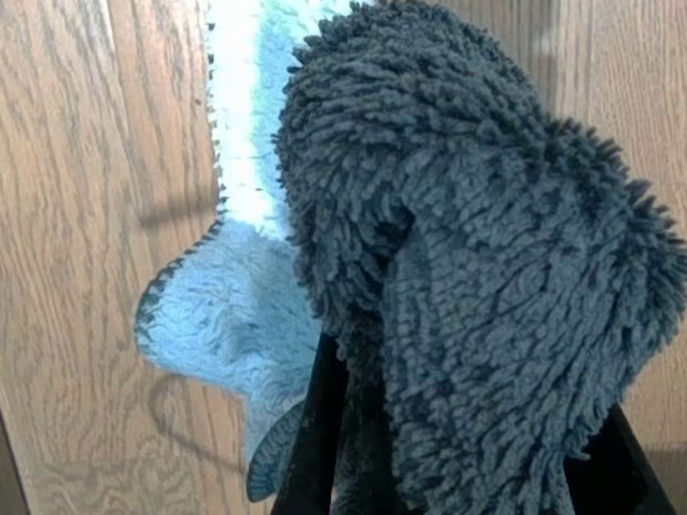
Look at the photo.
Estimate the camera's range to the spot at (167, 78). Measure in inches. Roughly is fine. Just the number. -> 18
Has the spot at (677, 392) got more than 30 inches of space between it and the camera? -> No.
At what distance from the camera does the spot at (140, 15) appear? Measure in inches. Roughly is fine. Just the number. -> 17
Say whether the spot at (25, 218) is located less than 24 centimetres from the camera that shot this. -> No.
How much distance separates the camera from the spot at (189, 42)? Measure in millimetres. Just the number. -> 445
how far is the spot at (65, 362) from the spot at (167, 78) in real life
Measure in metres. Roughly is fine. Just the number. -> 0.19
